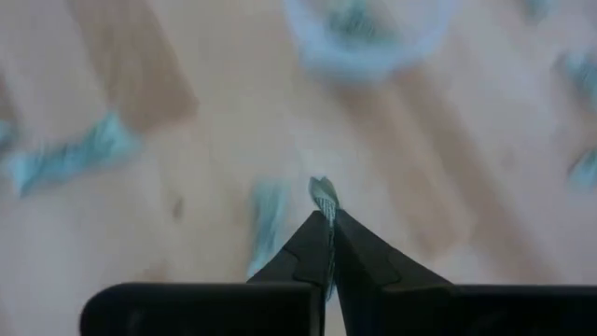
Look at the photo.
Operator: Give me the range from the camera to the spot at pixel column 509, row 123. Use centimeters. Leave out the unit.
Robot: 23.7
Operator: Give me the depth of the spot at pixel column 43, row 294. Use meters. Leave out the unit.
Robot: 0.148
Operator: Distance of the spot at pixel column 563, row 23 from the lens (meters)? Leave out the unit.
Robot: 0.284
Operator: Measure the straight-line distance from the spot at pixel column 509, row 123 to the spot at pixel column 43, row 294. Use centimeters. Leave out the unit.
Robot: 32.0
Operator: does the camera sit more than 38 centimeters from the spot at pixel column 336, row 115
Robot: Nope.
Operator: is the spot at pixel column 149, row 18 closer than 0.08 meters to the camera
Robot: Nope.
